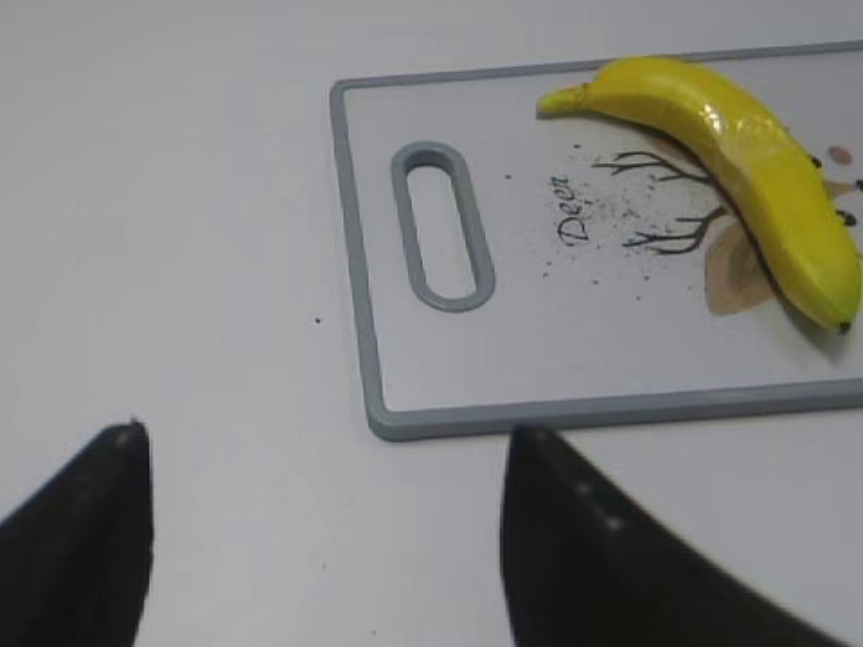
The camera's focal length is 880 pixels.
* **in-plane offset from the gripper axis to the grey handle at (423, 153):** Right by 5 cm, down by 4 cm
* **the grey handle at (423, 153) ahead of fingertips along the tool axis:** 35 cm
